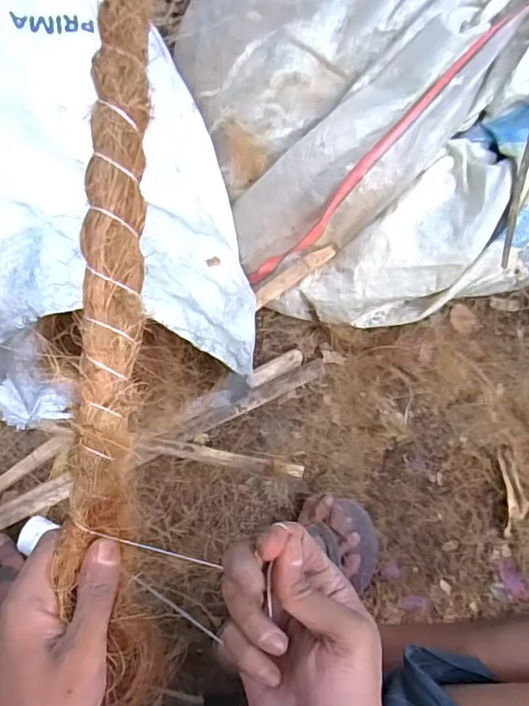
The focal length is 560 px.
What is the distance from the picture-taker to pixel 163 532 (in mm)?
703

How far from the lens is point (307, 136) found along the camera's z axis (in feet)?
2.20

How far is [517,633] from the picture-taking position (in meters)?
0.46

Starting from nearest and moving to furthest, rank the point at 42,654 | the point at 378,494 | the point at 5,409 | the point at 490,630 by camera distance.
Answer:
the point at 42,654 → the point at 490,630 → the point at 5,409 → the point at 378,494

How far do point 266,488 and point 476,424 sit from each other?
0.28 meters

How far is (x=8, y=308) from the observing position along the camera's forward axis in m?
0.44

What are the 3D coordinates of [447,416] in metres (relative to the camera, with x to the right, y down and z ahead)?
(0.238, 0.090, 0.768)

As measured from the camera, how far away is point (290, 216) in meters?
0.71

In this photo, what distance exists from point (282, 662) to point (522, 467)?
21.69 inches

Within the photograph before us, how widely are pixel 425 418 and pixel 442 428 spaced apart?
0.080 ft

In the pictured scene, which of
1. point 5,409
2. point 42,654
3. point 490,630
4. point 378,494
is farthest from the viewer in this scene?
point 378,494

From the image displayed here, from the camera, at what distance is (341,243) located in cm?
72.1

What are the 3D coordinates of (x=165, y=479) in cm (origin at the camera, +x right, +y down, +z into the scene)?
(-13.3, 17.0, 71.6)

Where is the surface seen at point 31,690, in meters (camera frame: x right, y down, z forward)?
(-0.125, 0.181, 0.263)

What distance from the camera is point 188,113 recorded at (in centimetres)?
69.8

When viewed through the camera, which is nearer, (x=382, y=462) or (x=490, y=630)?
(x=490, y=630)

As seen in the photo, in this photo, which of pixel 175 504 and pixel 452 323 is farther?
pixel 452 323

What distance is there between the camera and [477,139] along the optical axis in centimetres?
69.2

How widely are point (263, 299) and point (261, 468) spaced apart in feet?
0.70

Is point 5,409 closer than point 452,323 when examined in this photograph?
Yes

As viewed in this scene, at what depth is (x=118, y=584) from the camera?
1.013ft

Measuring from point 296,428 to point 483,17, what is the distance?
474 mm

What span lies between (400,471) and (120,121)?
57.2 cm
